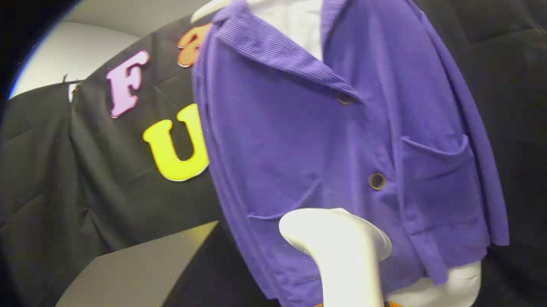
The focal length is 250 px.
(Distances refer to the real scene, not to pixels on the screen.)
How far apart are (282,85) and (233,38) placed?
0.375 feet

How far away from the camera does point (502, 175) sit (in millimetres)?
559

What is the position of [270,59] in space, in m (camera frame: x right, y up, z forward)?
(-0.012, 0.138, 0.308)

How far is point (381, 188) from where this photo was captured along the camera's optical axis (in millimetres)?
284

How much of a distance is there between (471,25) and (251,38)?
0.729 meters

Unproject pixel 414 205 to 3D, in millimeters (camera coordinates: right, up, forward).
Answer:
(173, -72, 269)

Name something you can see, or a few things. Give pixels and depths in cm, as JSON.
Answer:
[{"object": "patch pocket", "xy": [438, 173], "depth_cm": 25.3}]

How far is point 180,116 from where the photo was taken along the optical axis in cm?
101.9

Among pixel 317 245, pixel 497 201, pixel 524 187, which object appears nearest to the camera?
pixel 317 245

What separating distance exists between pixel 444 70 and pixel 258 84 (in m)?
0.246

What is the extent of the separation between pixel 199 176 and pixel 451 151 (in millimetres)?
936

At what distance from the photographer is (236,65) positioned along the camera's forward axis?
34.1 cm

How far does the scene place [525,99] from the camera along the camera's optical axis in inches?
16.05

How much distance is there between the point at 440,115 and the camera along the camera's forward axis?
264 millimetres

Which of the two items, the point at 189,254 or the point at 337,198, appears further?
the point at 189,254

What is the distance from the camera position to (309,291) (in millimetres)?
329

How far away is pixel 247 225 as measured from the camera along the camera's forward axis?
1.190 feet

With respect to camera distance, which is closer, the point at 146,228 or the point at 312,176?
the point at 312,176
